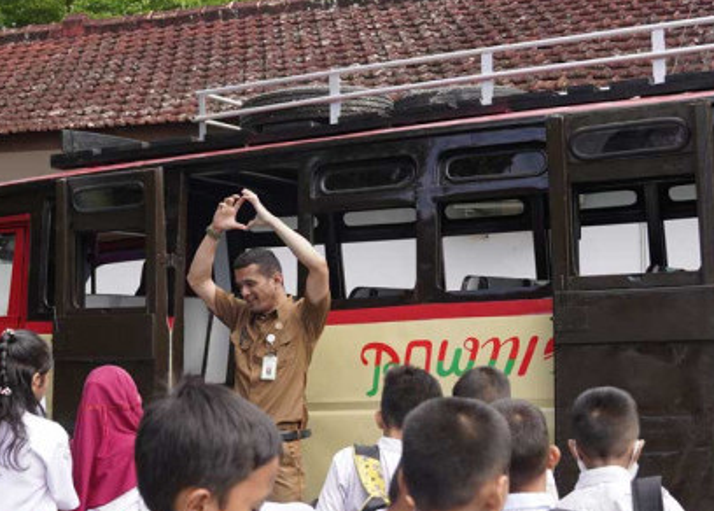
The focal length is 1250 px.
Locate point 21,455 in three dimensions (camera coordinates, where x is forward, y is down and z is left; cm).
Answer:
(440, 71, 118)

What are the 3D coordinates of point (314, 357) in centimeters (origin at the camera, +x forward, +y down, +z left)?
(645, 53, 22)

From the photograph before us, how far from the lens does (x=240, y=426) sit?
238cm

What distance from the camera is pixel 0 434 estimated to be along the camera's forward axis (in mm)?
4398

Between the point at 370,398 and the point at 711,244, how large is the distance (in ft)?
6.00

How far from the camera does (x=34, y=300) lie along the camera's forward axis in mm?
7334

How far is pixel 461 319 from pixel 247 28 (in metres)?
11.1

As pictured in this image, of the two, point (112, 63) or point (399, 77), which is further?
point (112, 63)

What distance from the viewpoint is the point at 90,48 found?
17.0 m

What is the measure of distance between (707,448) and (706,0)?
9200 millimetres

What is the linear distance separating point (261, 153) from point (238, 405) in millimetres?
4268

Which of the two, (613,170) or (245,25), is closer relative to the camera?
(613,170)

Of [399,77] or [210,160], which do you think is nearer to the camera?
[210,160]

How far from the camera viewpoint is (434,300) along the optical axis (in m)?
6.18

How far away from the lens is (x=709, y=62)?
1125cm

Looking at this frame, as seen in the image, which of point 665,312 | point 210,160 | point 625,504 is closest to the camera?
point 625,504

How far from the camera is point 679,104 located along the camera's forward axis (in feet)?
18.5

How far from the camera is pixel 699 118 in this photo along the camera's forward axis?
5.61 meters

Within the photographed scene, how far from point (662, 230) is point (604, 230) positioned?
346 mm

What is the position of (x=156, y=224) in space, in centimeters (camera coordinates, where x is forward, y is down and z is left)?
(676, -17, 109)

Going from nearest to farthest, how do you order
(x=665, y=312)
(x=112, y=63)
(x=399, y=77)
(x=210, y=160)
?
(x=665, y=312), (x=210, y=160), (x=399, y=77), (x=112, y=63)

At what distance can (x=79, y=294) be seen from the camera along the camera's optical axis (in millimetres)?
7105

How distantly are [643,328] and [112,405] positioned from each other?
2.39 m
